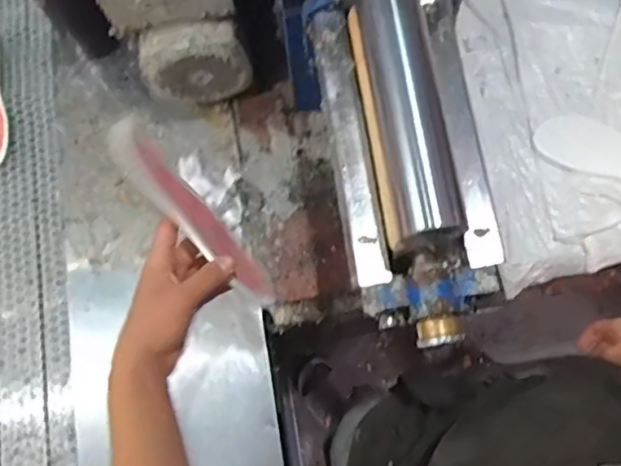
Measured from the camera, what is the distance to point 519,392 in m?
0.464

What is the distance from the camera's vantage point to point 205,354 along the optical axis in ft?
2.437

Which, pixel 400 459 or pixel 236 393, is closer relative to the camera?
pixel 400 459

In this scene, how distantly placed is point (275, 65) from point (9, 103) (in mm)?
399

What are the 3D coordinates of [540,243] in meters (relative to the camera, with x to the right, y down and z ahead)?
(0.296, 0.013, 0.729)

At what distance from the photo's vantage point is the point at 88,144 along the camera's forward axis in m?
0.793

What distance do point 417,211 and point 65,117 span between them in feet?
1.950

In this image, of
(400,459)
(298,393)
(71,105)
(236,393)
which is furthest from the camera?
(298,393)

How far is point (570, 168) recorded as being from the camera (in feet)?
2.476

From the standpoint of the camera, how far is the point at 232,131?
32.45 inches

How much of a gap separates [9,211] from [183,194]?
42.3 cm

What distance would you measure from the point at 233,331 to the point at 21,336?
0.296 metres

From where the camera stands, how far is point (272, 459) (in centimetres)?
70.1

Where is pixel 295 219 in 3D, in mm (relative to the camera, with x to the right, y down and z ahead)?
(-20, -18, 759)

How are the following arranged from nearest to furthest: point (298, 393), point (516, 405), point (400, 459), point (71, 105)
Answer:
point (516, 405) < point (400, 459) < point (71, 105) < point (298, 393)

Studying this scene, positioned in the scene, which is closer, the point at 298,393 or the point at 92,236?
the point at 92,236

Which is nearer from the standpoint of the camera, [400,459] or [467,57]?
[400,459]

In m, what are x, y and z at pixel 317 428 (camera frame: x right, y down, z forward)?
(0.016, 0.470, 1.361)

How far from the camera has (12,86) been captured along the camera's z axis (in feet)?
2.772

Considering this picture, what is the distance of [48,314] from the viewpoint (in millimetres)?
781

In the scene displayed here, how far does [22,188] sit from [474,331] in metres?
1.056

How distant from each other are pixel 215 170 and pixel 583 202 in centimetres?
49.3

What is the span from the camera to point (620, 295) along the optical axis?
1368 millimetres
